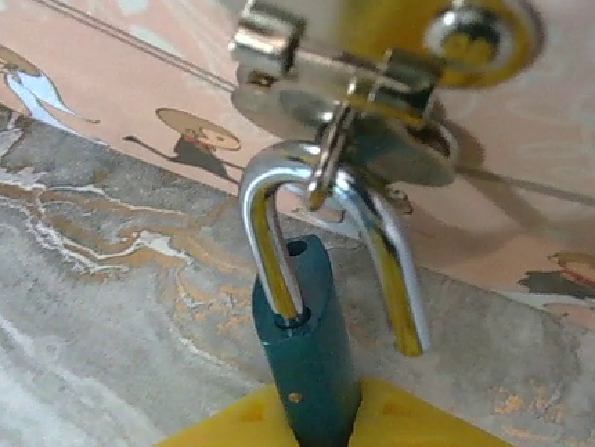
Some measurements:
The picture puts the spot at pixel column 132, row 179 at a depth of 111 millimeters.
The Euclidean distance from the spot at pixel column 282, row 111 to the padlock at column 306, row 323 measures 27 millimeters.
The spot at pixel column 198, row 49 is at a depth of 65 millimeters.
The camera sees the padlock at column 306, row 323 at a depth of 71 millimeters.
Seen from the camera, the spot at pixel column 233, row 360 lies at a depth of 101 millimeters.
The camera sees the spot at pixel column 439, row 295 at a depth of 103 millimeters.
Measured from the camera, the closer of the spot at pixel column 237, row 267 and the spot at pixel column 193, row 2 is the spot at pixel column 193, row 2.
